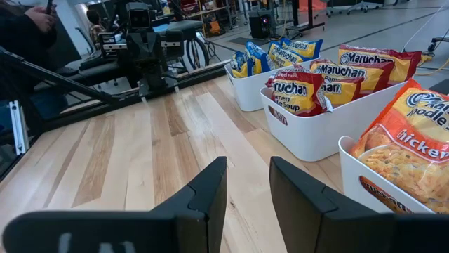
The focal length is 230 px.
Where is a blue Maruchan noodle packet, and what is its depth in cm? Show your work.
Position in the image: (306, 48)
Edges: (282, 47), (319, 49)
Size in the image = sqrt((319 - 282)^2 + (49 - 47)^2) = 37 px
Actual size ≈ 8.7 cm
Depth = focal length * actual size / size in the image = 230 * 8.7 / 37 = 54.1 cm
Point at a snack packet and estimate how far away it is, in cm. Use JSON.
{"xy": [353, 55], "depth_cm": 36.4}
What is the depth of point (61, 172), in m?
0.46
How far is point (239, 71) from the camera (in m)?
0.49
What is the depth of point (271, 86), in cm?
36.5
